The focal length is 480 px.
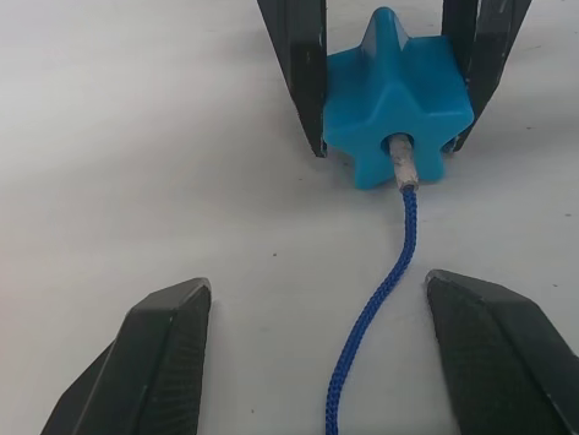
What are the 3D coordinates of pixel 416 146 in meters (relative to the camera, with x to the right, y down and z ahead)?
(0.027, -0.015, 0.106)

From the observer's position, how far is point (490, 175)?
11.5cm

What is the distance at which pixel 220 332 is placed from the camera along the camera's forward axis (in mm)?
101

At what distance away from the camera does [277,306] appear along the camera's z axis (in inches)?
4.05

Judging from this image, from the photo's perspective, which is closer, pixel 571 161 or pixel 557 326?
pixel 557 326

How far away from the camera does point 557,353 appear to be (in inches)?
2.55

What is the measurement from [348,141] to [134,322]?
5.8 cm

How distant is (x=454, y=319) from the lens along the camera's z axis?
0.081 metres

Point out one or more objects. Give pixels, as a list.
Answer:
- lace (359,327)

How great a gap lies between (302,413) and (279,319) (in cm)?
2.0

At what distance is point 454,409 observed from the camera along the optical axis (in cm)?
8.3

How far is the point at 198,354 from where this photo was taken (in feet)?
0.278

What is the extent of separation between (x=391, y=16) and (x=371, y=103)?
0.82 inches

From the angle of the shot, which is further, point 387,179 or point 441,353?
point 387,179

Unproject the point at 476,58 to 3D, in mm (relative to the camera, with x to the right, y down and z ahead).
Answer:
(39, -33, 102)

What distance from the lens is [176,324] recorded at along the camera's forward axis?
7.3 cm

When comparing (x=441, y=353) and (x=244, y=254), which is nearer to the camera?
(x=441, y=353)
